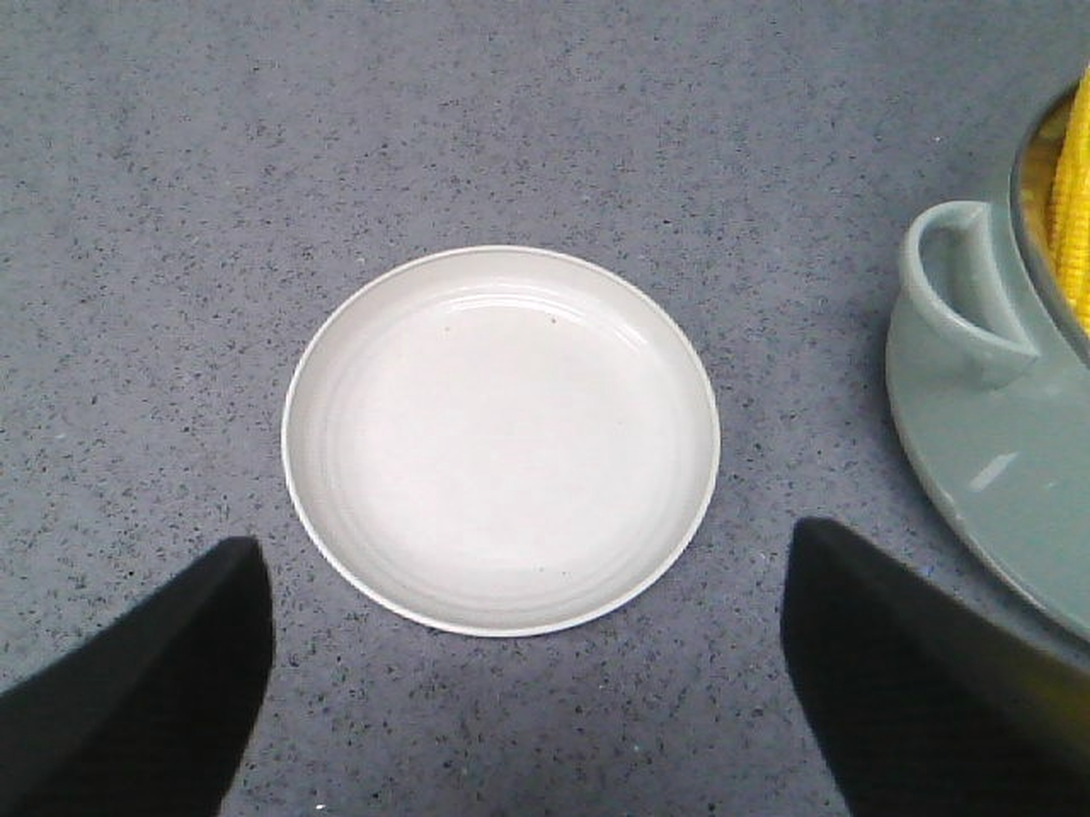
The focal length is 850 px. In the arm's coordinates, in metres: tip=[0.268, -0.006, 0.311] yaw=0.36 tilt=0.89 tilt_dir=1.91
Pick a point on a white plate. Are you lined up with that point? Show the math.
White plate: at (503, 434)
Spot straight below the gripper: (500, 758)
Error right in the picture ≈ 0.000 m
Error up in the picture ≈ 0.138 m
Picture right, in the arm's axes = (cos(yaw), sin(yaw)) = (cos(0.36), sin(0.36)) = (0.936, 0.352)
Picture up, in the arm's axes = (-sin(yaw), cos(yaw)) = (-0.352, 0.936)
Move = error right × picture right + error up × picture up = 0.000 × (0.936, 0.352) + 0.138 × (-0.352, 0.936) = (-0.049, 0.129) m
Goal = tip + move = (0.268, -0.006) + (-0.049, 0.129) = (0.219, 0.123) m
Length of the move = √((-0.049)² + 0.129²) = 0.138 m
Lined up (within 0.02 m)? 0.138 ≥ 0.02, so no
